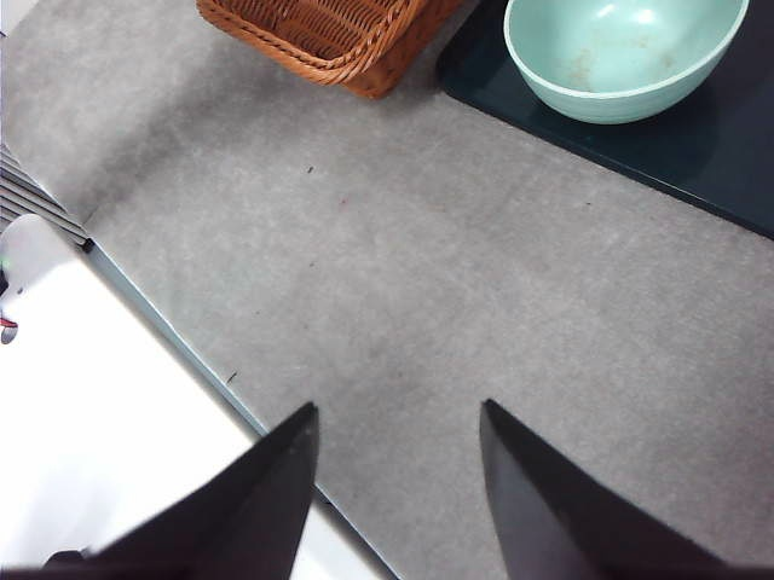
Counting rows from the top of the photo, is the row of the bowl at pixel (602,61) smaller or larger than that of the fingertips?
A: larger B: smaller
B

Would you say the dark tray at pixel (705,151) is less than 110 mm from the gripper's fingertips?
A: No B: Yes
A

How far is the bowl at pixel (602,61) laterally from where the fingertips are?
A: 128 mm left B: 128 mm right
B

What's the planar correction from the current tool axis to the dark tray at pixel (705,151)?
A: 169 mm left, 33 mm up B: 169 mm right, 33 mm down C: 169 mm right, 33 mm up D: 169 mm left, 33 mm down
C

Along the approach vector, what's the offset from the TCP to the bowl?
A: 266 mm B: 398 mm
A

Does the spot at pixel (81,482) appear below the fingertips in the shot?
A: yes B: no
A

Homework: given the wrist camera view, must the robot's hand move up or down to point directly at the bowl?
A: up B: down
A

